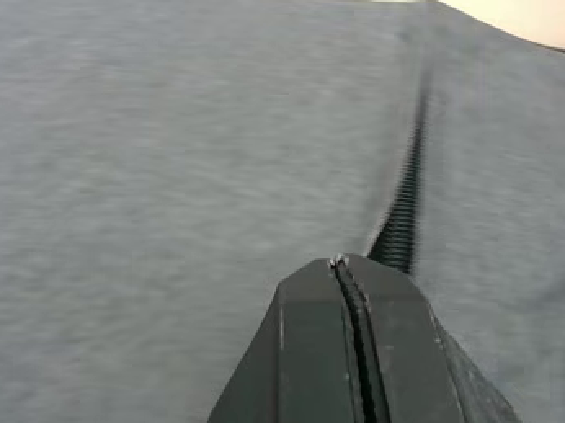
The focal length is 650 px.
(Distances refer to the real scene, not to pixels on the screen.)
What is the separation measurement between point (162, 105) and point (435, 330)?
0.12 metres

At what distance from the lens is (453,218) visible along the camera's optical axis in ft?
0.46

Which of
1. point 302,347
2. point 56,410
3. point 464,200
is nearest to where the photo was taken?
point 302,347

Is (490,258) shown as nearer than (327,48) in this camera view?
Yes

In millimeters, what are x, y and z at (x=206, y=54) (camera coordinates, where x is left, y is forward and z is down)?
(23, 195, -47)

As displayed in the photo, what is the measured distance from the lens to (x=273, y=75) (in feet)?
0.61

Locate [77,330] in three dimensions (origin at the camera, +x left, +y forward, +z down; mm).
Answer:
(37, 116, 22)

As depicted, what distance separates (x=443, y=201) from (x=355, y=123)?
1.39 inches

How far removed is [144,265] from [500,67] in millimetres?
129

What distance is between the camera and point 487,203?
0.478ft

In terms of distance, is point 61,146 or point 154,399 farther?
point 61,146

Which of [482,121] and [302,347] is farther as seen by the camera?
[482,121]

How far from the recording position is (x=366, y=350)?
6.8 cm

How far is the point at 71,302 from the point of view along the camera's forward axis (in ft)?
0.40

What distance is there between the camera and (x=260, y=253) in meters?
0.13

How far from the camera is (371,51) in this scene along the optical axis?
19.8 centimetres

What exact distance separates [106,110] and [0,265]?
0.190 feet

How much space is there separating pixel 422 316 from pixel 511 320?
5.8 cm

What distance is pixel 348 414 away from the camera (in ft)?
0.20

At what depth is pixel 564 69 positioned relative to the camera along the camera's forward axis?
200 millimetres

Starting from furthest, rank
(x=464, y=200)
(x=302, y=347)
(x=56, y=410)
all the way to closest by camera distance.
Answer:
(x=464, y=200), (x=56, y=410), (x=302, y=347)

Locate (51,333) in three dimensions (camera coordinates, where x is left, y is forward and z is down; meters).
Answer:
(0.042, 0.116, 0.022)

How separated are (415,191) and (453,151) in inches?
0.81
